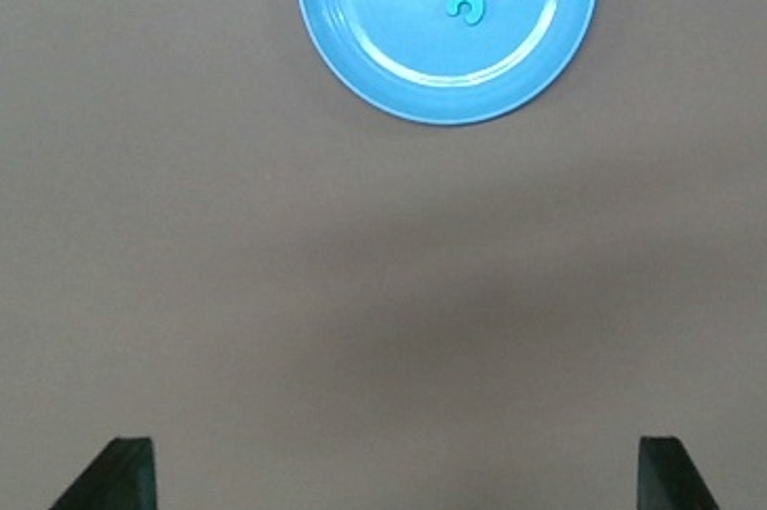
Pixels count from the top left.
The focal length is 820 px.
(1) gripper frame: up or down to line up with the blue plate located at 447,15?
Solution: up
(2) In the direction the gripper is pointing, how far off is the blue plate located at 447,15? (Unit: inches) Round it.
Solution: 16
